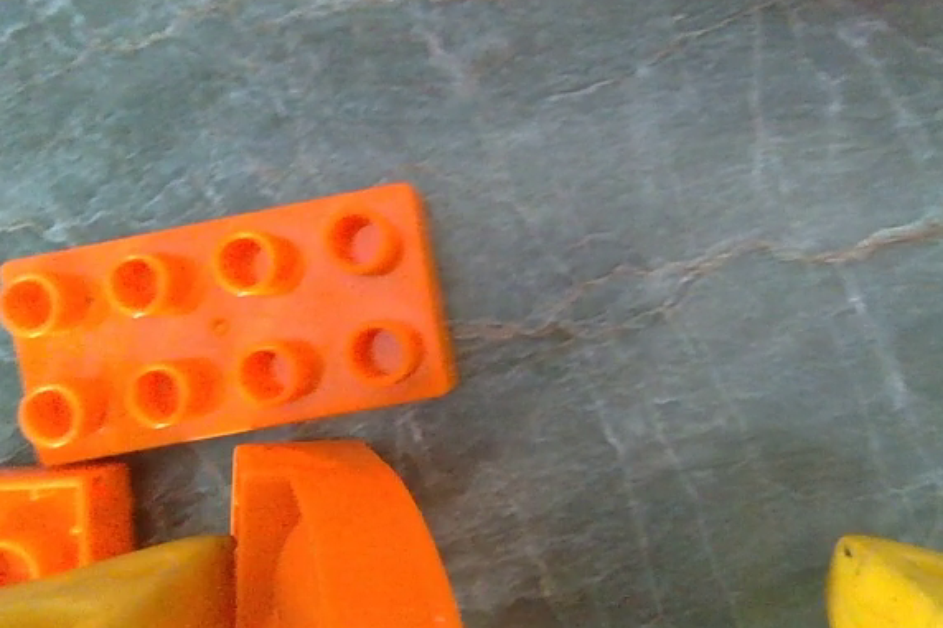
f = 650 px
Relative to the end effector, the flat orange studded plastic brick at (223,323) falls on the left.
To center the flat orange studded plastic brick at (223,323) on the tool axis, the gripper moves 0.045 m to the left and 0.032 m up.
